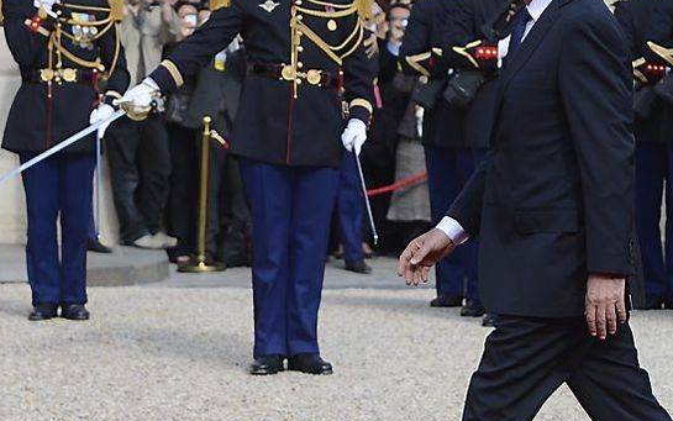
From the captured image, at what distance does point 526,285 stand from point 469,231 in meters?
0.32

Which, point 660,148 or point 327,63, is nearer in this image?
point 327,63

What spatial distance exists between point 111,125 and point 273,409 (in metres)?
6.71

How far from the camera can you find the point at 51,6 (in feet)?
41.5

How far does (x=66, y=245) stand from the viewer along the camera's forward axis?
1240cm

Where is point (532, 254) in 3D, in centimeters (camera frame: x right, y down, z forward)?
(46, 10, 589)

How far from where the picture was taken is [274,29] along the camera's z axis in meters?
10.4

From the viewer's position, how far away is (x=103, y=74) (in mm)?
12852

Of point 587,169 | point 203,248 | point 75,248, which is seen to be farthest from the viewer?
point 203,248

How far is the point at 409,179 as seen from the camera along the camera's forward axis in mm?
15921

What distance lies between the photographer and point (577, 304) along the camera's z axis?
5.84 metres

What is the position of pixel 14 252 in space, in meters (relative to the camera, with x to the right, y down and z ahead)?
(-2.05, 0.27, 15.93)

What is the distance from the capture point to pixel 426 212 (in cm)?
1588

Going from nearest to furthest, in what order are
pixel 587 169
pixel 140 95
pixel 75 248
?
pixel 587 169 → pixel 140 95 → pixel 75 248

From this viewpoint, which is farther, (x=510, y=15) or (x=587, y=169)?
(x=510, y=15)

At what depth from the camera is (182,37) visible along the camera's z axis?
15964 millimetres

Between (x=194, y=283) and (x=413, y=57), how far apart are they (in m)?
2.03

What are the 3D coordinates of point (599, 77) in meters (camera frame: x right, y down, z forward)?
(0.61, -0.31, 5.79)

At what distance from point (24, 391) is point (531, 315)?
425 centimetres

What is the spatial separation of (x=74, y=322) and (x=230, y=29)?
246 cm

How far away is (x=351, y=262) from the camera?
15.3m

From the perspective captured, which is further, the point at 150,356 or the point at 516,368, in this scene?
the point at 150,356

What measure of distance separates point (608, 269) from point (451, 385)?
4.37 metres
